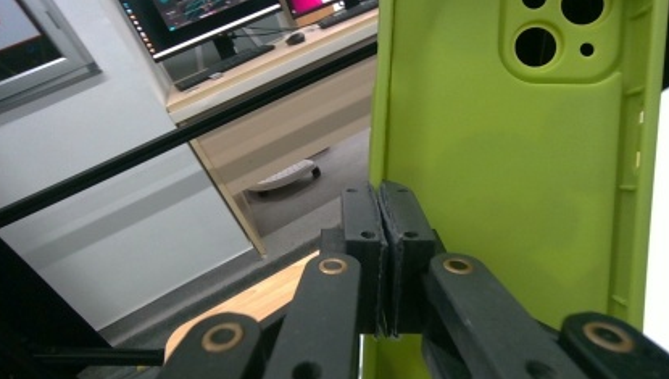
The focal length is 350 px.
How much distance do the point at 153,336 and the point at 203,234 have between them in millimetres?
445

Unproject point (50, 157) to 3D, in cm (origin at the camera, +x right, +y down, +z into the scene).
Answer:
(-91.6, -10.4, 112.9)

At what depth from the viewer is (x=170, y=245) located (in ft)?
4.588

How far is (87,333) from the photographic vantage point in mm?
1170

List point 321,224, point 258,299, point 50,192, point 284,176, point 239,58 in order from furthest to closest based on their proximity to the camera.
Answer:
point 284,176 → point 321,224 → point 239,58 → point 50,192 → point 258,299

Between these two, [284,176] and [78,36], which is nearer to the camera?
[78,36]

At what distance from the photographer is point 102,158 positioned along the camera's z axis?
1.184 metres

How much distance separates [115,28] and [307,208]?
3.532ft

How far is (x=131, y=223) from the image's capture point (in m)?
1.308

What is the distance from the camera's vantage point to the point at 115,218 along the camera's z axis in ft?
4.200

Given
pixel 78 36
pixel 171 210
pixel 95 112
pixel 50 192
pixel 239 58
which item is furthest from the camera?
pixel 239 58

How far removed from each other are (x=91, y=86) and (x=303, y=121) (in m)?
0.722

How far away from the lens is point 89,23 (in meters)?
1.029

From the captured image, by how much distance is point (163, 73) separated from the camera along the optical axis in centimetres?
161.7

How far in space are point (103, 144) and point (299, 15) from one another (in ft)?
3.259

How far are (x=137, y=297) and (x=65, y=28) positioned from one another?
100.7cm

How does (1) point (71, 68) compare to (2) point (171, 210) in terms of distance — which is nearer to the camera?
(1) point (71, 68)

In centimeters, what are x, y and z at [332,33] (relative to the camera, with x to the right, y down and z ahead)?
(-0.6, -59.7, 133.1)

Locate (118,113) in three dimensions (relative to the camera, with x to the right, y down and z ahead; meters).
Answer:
(-0.710, -0.249, 1.149)

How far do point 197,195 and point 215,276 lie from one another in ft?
1.307

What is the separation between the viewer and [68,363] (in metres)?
1.126

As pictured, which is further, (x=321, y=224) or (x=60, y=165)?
(x=321, y=224)

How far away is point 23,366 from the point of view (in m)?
1.055
